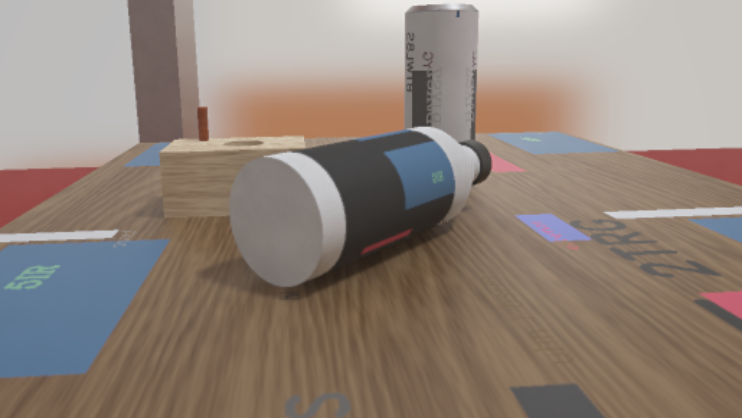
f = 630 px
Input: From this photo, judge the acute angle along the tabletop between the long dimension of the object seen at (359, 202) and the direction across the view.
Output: ~53°.
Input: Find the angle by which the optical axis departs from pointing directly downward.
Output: ~76°.
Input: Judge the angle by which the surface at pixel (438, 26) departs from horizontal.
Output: ~90°.
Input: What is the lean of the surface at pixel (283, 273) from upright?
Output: ~0°.
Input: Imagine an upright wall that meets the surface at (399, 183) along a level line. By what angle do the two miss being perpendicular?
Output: ~69°.
